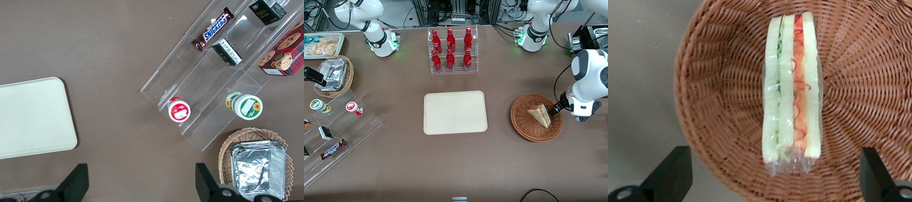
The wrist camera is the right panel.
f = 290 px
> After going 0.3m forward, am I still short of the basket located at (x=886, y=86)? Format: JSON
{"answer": false}
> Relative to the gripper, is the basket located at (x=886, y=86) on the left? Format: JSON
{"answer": false}
